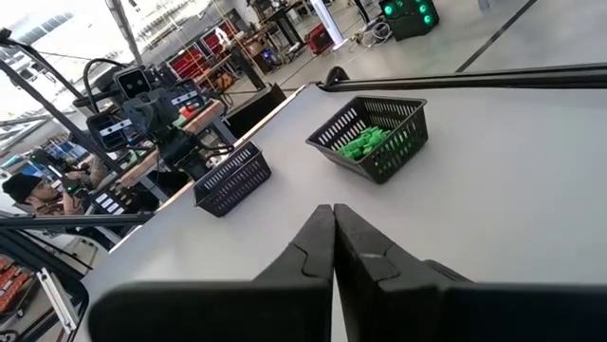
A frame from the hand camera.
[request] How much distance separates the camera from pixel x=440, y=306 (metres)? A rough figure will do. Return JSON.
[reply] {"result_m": 0.04}
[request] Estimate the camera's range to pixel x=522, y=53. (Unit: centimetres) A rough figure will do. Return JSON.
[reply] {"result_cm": 171}
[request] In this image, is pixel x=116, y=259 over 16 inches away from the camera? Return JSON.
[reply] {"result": true}
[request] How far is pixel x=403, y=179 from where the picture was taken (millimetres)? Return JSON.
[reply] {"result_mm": 350}
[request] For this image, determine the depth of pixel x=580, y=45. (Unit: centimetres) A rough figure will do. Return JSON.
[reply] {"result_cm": 146}
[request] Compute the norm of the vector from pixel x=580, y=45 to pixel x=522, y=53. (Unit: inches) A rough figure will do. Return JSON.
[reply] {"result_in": 11}
